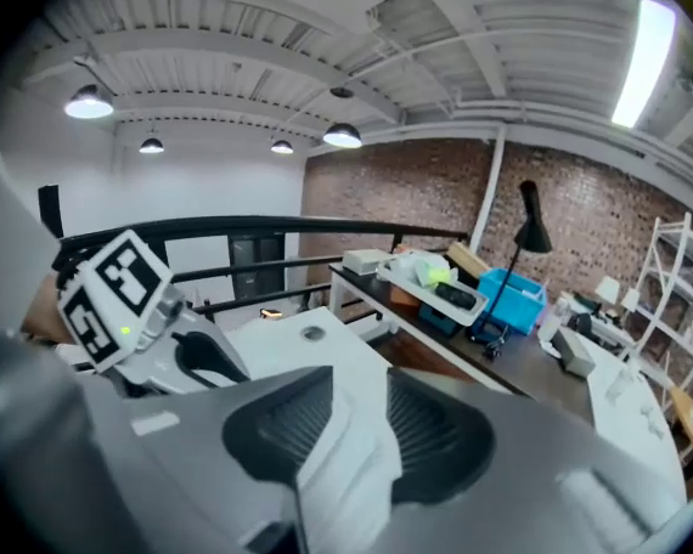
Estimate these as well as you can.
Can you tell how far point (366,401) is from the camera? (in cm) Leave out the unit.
29.6
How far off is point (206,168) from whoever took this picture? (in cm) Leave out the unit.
397.8
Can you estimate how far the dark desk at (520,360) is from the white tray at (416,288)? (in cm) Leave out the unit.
42.2
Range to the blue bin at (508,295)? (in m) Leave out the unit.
0.581
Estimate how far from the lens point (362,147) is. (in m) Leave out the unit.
3.634
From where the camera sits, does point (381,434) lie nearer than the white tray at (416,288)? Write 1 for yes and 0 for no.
1
